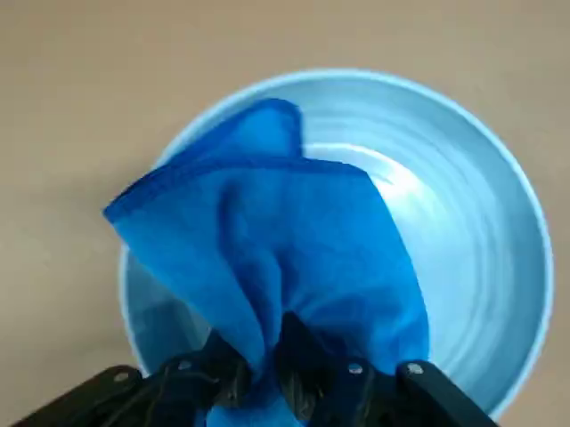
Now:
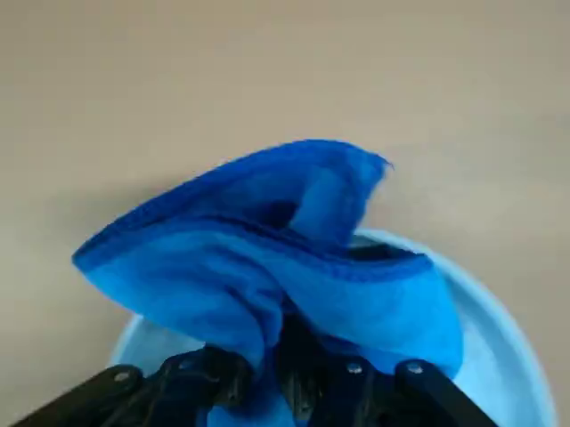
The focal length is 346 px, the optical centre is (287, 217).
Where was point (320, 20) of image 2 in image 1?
out of view
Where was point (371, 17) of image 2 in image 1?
out of view
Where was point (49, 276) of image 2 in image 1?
[57, 166]
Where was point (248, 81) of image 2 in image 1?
out of view
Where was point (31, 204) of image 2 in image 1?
[29, 94]
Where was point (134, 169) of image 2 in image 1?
[131, 48]
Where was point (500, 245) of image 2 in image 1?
[498, 95]
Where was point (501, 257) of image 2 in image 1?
[500, 108]
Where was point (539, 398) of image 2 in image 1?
[539, 222]
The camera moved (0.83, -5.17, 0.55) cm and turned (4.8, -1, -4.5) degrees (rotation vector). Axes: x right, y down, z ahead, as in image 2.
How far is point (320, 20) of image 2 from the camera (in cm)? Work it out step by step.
Match in image 1: out of view, so can't triangulate
Depth by eye ≈ 16.7 cm
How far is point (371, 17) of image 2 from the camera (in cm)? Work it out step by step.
Match in image 1: out of view, so can't triangulate
Depth by eye ≈ 16.6 cm
